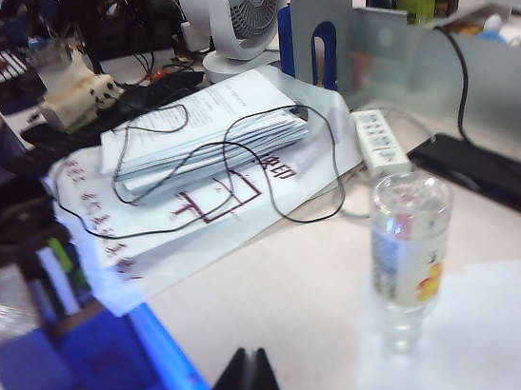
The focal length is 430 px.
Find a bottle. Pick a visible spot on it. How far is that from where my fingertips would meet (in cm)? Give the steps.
Where the fingertips would meet: at (249, 354), depth ~ 9.6 cm
Bottle: at (410, 202), depth ~ 34.5 cm
Ahead = object depth - fingertip depth = 34.5 - 9.6 = 24.9 cm
Right of the fingertips ~ 10.5 cm
Down from the fingertips ~ -2.4 cm
Distance = sqrt(ahead**2 + right**2 + down**2) = sqrt(24.9**2 + 10.5**2 + (-2.4)**2) = 27.1 cm
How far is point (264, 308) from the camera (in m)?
0.518
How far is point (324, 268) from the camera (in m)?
0.558
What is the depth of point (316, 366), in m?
0.453
